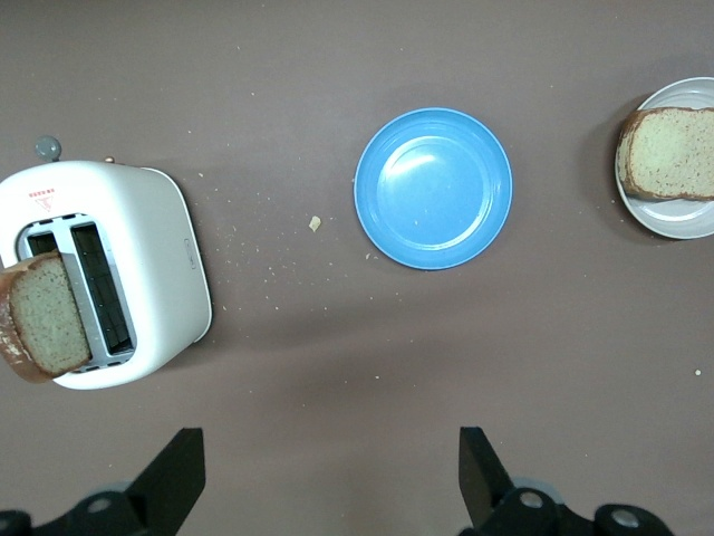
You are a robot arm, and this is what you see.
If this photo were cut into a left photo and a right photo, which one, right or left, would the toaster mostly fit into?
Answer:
left
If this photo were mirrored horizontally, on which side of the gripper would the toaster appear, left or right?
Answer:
right
